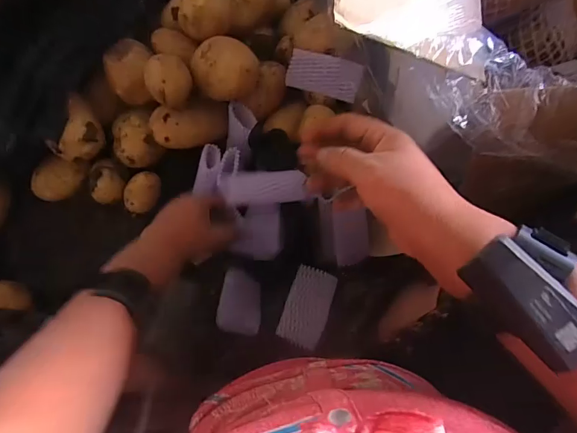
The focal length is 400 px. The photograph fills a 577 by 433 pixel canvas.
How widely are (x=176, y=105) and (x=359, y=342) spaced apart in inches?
16.27

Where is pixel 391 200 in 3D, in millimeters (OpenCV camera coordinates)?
(70, -11, 269)

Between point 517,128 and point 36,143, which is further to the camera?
point 36,143

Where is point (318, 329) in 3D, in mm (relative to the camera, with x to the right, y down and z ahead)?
(40, 154, 538)

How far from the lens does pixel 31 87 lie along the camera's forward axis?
0.519 m

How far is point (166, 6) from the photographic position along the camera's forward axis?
578 millimetres

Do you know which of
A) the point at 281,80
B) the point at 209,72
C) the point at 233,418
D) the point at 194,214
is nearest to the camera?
the point at 233,418

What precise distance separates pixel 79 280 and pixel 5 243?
12.1cm

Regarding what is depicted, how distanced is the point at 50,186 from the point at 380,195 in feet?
1.701

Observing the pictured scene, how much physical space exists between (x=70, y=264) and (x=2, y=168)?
169 mm

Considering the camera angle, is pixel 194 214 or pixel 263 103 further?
pixel 263 103

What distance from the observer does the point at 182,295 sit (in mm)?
389

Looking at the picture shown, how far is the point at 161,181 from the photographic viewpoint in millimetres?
609

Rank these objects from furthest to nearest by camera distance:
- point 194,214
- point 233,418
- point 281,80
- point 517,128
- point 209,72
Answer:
point 281,80
point 209,72
point 194,214
point 517,128
point 233,418

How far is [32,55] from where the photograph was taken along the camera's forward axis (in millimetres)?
503

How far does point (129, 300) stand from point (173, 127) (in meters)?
0.279

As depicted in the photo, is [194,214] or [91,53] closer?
[194,214]

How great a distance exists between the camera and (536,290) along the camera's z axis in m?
0.199

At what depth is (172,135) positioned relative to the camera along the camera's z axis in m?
0.552

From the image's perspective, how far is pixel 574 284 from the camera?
23.2 cm

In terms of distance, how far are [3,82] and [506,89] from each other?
0.585 meters

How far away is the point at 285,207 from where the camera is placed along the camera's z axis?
0.553m

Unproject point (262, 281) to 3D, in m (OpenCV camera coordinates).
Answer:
(-0.040, 0.100, 0.606)
